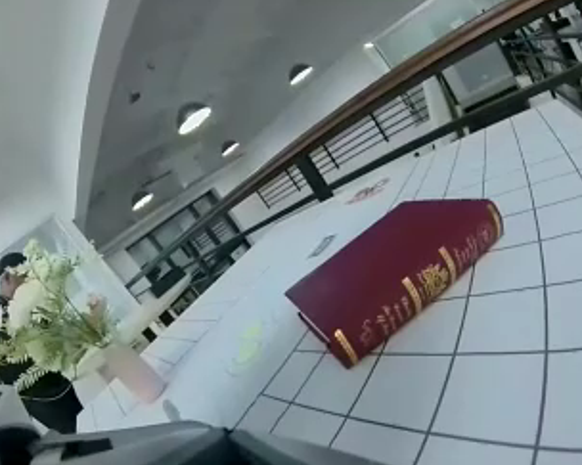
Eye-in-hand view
Tell me which of pixel [464, 335] and pixel [18, 217] sits nearer to the lens. Answer: pixel [464, 335]
Which has the larger distance to the camera, pixel [299, 163] or pixel [370, 140]? Answer: pixel [370, 140]
Estimate depth: pixel [322, 87]. Report lengths in meters. Answer: 5.74
If I'm looking through this camera, how far away is pixel [496, 326]? Report lengths in meters. Answer: 0.20
